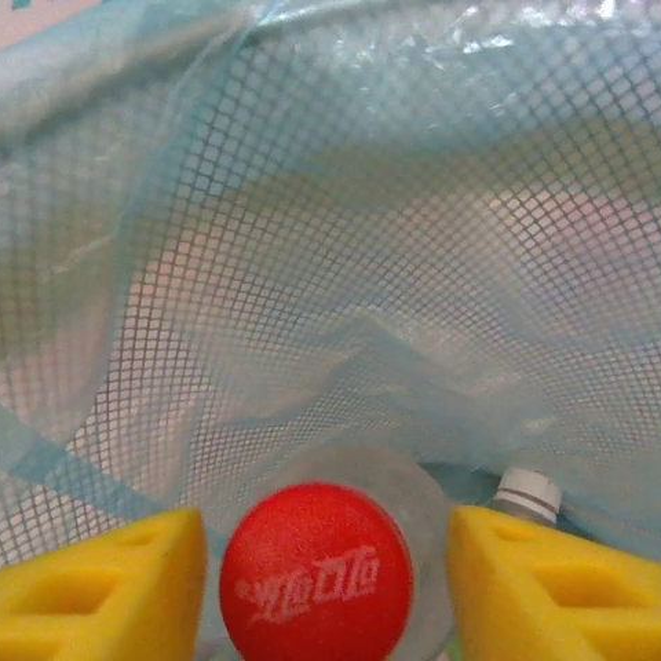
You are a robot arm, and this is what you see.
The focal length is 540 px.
- If the picture were gradually cropped from its right side, which of the white cap at 525,493 or the red cap at 317,574 would survive longer?
- the red cap
- Which would a vertical shutter slit moving right-to-left across the frame expose first, the red cap at 317,574 or the white cap at 525,493?
- the white cap
- In 'the white cap at 525,493 is ___ the camera than the red cap at 317,574', which phrase, farther from or closer to, would make the sentence wrong?
- closer to
